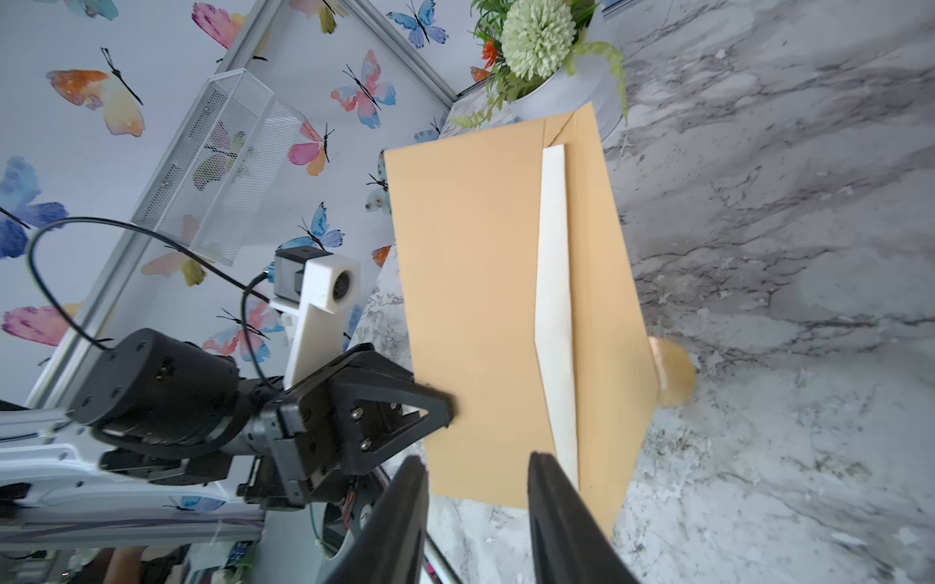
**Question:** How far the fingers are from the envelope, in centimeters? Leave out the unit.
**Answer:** 12.4

